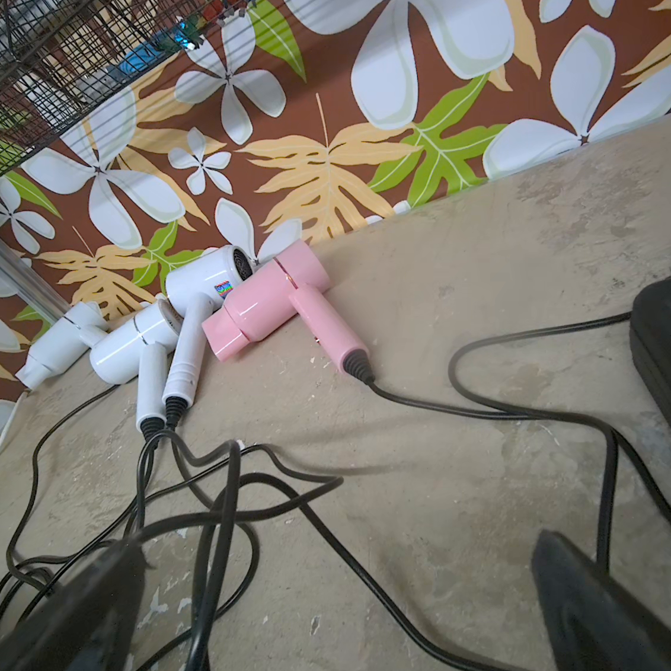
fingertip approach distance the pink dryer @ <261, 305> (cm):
35.7
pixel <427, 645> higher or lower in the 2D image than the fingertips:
lower
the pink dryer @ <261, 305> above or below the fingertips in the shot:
above
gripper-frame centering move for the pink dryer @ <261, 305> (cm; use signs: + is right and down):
[-8.8, 8.9]
